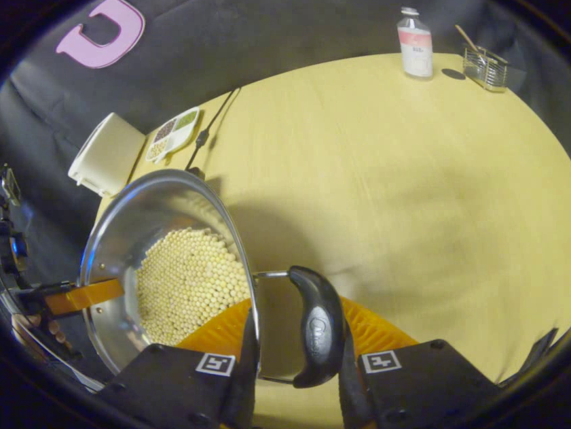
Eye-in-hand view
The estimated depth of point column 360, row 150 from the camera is 23 centimeters.
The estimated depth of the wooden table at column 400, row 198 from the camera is 20 centimeters.
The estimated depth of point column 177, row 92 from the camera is 40 centimeters.
